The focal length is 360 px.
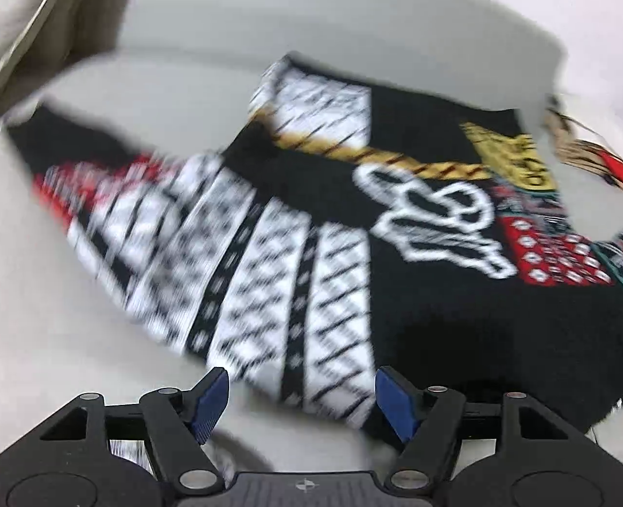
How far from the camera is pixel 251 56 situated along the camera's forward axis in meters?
0.553

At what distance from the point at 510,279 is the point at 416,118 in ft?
0.888

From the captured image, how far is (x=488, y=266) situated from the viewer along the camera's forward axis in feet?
1.007

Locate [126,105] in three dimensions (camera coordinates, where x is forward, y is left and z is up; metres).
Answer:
(0.417, 0.247, 0.206)

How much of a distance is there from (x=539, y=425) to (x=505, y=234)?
1.049 ft

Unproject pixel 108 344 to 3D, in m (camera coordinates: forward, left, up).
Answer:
(0.218, 0.142, -0.060)

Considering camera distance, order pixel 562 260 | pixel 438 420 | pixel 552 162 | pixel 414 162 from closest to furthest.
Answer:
pixel 438 420 < pixel 562 260 < pixel 414 162 < pixel 552 162

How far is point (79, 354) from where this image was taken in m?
0.207

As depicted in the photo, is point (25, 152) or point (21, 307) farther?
point (25, 152)

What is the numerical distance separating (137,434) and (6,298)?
241mm

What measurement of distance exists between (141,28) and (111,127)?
30.8 cm

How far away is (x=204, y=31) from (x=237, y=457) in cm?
63.3

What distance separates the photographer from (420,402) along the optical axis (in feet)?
0.327

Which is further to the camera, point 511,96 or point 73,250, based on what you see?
point 511,96

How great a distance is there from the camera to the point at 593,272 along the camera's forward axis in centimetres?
31.9

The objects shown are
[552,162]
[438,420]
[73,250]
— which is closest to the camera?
[438,420]

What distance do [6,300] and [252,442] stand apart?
22.9 centimetres

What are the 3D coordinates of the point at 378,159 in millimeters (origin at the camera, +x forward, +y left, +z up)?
(396, -76, 107)

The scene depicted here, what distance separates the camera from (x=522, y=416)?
0.079 metres

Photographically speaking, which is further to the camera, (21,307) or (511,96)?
(511,96)

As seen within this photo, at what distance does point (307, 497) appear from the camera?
0.173 ft

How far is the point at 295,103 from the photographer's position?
43.7 centimetres

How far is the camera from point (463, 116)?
19.92 inches
